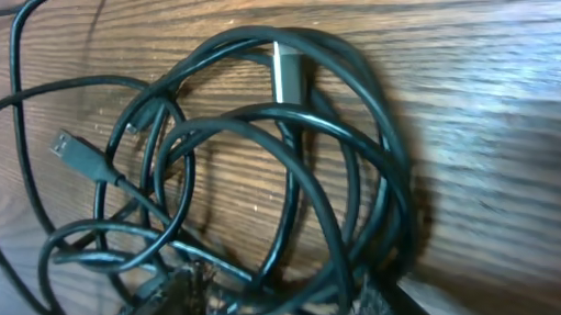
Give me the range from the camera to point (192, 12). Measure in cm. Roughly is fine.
16 cm

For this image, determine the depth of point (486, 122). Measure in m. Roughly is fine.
0.09 m

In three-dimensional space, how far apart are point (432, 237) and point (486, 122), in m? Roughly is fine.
0.04 m

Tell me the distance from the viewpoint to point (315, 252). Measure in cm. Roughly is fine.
12 cm

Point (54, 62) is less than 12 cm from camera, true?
no

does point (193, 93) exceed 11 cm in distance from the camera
yes

